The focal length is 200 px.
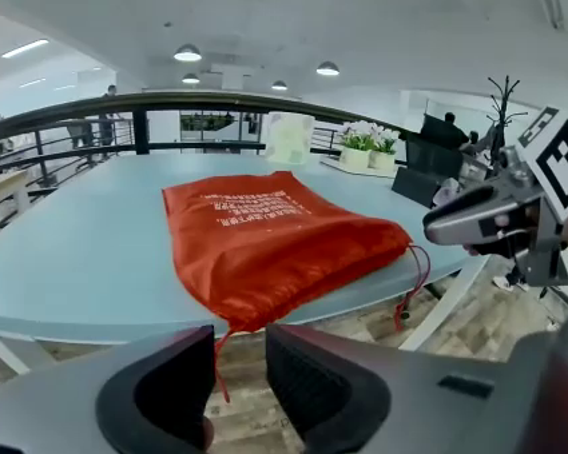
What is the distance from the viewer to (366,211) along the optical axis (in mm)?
408

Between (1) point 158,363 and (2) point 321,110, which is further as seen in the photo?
(2) point 321,110

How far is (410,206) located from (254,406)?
0.84 metres

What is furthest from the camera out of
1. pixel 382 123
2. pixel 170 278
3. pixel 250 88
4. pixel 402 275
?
pixel 250 88

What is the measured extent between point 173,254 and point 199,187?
17.0cm

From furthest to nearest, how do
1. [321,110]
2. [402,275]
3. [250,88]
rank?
[250,88] > [321,110] > [402,275]

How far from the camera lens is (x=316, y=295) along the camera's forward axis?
17.7 cm

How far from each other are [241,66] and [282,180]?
6357 millimetres

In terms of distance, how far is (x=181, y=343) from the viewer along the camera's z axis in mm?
75

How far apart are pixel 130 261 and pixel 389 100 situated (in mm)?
5575

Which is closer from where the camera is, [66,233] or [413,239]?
[66,233]

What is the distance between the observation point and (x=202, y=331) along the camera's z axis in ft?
0.29

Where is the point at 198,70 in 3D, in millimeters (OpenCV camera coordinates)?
(-2191, -4468, 4454)

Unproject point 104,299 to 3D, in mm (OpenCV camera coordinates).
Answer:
(-142, 61, 118)

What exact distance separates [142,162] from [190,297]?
615mm

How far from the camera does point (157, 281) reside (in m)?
0.15

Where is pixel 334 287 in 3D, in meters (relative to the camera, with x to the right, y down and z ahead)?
(0.050, 0.058, 0.192)

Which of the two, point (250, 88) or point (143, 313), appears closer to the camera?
point (143, 313)

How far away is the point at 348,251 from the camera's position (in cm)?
20.8

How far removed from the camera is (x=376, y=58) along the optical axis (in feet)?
11.11

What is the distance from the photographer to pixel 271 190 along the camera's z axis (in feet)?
1.24

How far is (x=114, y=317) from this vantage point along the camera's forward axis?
0.11 meters

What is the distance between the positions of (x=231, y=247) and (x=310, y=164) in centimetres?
67.7
